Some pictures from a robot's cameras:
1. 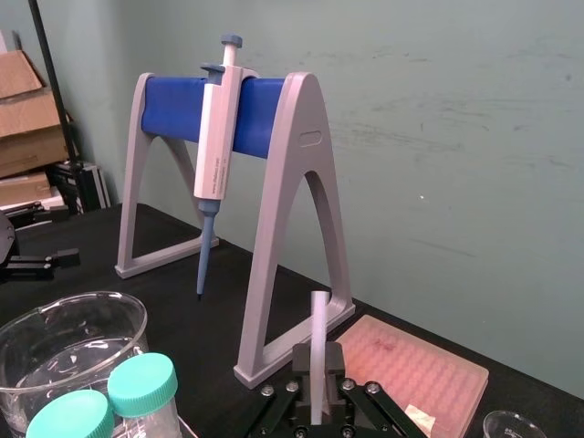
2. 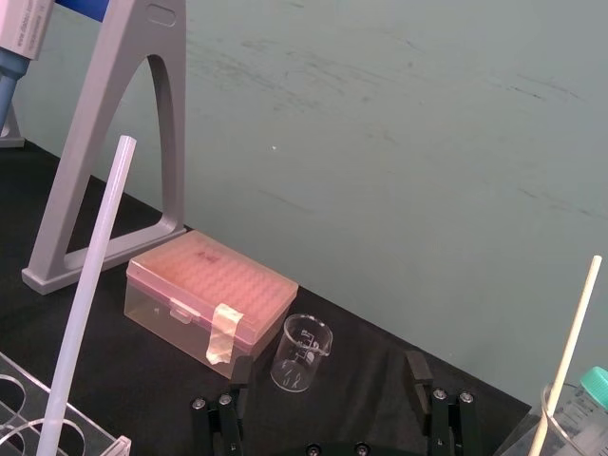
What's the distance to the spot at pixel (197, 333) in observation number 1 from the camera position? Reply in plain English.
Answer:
The distance from the camera to the spot at pixel (197, 333) in observation number 1 comes out to 40.7 centimetres.
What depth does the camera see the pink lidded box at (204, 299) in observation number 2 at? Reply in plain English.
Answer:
From the look of it, the pink lidded box at (204, 299) in observation number 2 is 27.5 centimetres from the camera.
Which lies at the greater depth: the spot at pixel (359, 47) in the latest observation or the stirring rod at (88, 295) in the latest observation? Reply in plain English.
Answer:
From the camera's viewpoint, the farther of the spot at pixel (359, 47) in the latest observation and the stirring rod at (88, 295) in the latest observation is the spot at pixel (359, 47) in the latest observation.
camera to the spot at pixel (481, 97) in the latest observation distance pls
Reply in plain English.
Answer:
Looking through the camera, the spot at pixel (481, 97) in the latest observation is about 54.6 centimetres away.
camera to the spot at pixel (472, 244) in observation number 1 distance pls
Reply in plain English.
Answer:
The range from the camera to the spot at pixel (472, 244) in observation number 1 is 61.8 centimetres.
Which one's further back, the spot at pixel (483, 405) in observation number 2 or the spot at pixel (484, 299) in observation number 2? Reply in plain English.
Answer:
Of the spot at pixel (483, 405) in observation number 2 and the spot at pixel (484, 299) in observation number 2, the camera is farther from the spot at pixel (484, 299) in observation number 2.
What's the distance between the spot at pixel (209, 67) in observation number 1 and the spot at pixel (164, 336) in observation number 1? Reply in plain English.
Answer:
Between the spot at pixel (209, 67) in observation number 1 and the spot at pixel (164, 336) in observation number 1, the distance is 28.7 centimetres.
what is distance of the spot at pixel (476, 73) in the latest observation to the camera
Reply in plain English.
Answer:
The depth of the spot at pixel (476, 73) in the latest observation is 53.9 centimetres.
